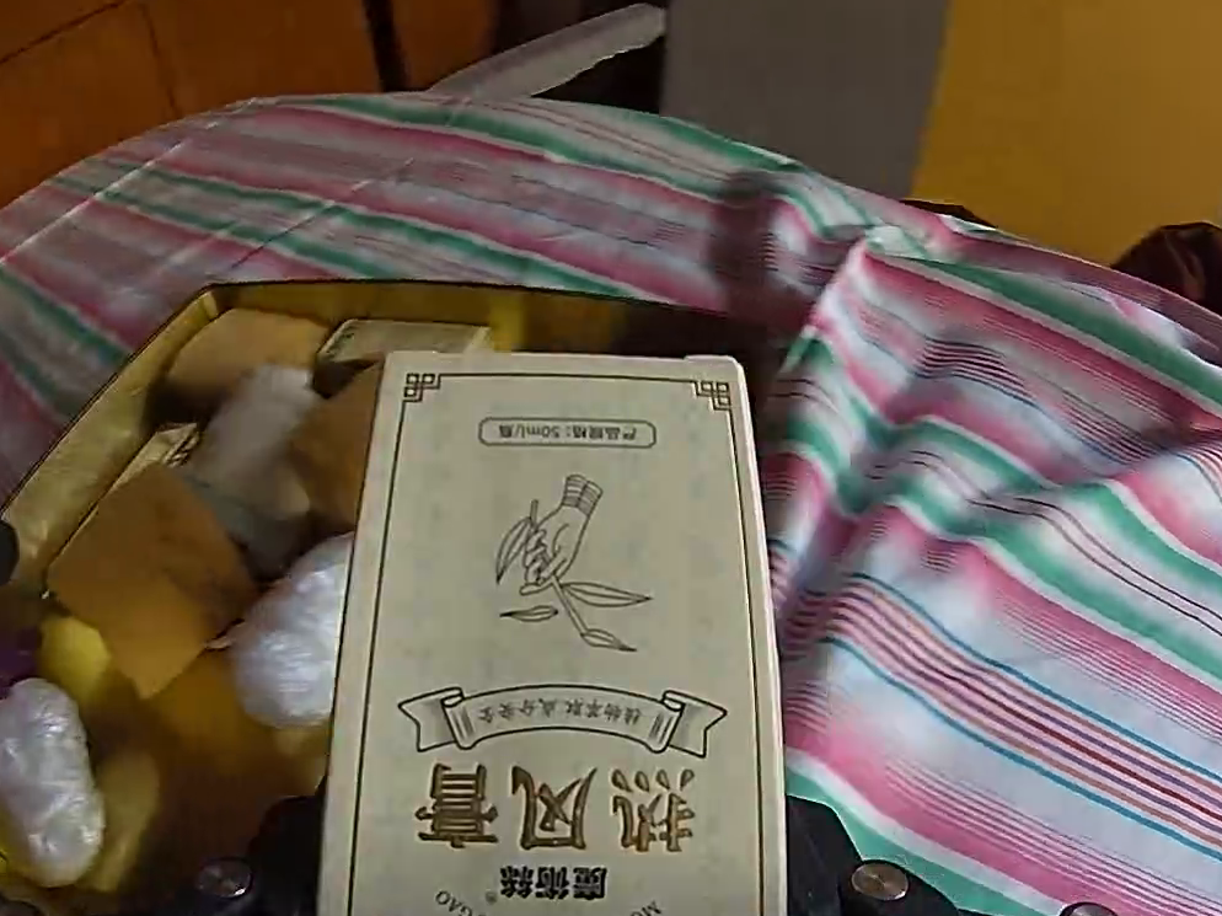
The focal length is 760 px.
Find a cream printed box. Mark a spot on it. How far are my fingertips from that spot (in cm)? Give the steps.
Where the fingertips would meet: pixel (553, 741), depth ≈ 12.9 cm
Cream printed box: pixel (552, 733), depth ≈ 8.7 cm
Forward = object depth − fingertip depth = 8.7 − 12.9 = -4.2 cm
Right of the fingertips ≈ 0.0 cm
Down from the fingertips ≈ -1.3 cm
Straight-line distance = √(forward² + right² + down²) = √((-4.2)² + 0.0² + (-1.3)²) = 4.4 cm
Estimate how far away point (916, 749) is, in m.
0.211
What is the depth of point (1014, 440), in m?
0.288
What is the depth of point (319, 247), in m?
0.442
